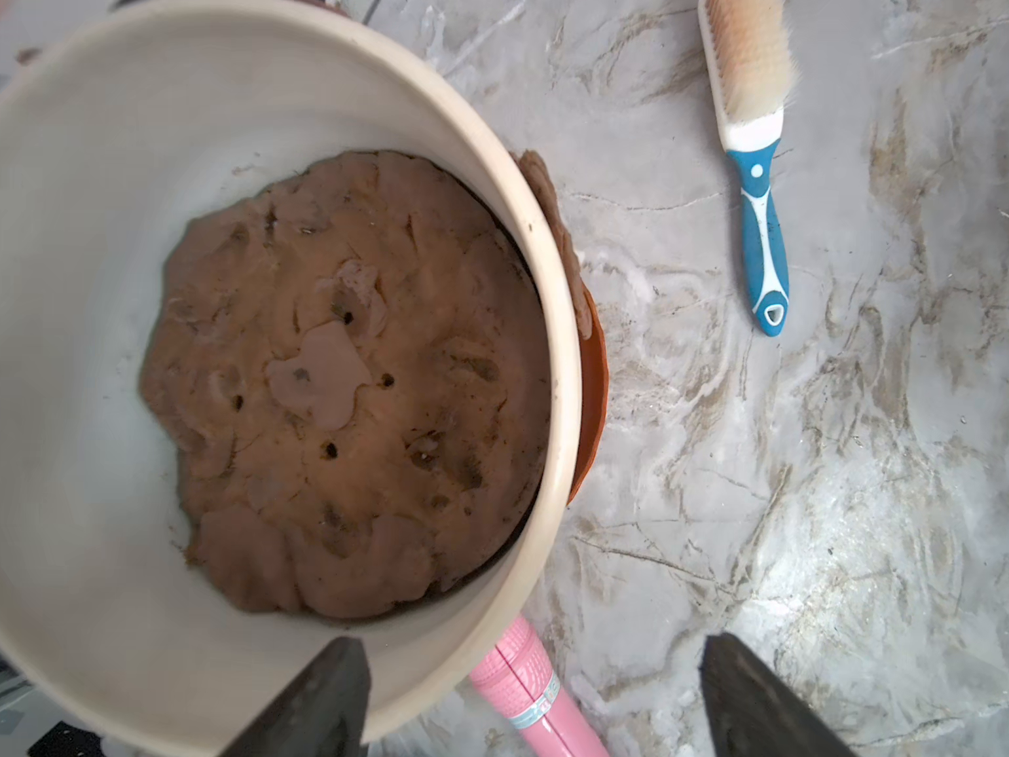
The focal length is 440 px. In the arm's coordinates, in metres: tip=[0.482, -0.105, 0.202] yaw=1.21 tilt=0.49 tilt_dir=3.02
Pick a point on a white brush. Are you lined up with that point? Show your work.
White brush: pixel (744, 28)
Spot straight below the gripper: (573, 493)
Gap right in the picture ≈ 0.092 m
Gap up in the picture ≈ 0.240 m
Picture right, in the arm's axes = (cos(yaw), sin(yaw)) = (cos(1.21), sin(1.21)) = (0.353, 0.936)
Picture up, in the arm's axes = (-sin(yaw), cos(yaw)) = (-0.936, 0.353)
Move = gap right × picture right + gap up × picture up = 0.092 × (0.353, 0.936) + 0.240 × (-0.936, 0.353) = (-0.192, 0.171) m
Goal = tip + move = (0.482, -0.105) + (-0.192, 0.171) = (0.290, 0.066) m
Length of the move = √((-0.192)² + 0.171²) = 0.257 m
Lined up (within 0.02 m)? 0.257 ≥ 0.02, so no
